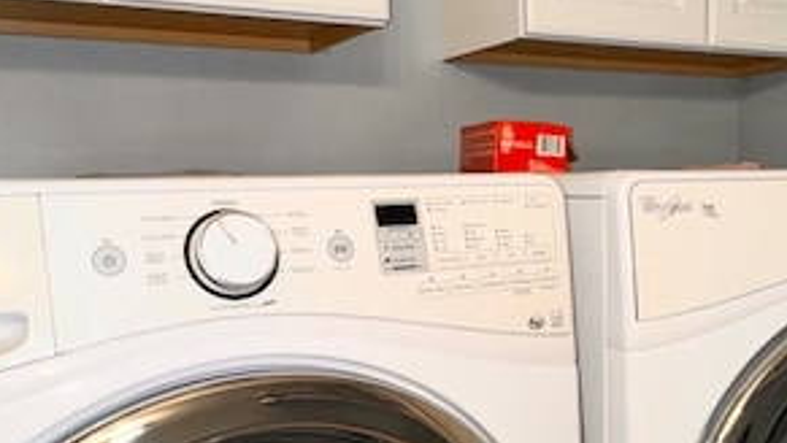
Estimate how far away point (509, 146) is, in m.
1.309
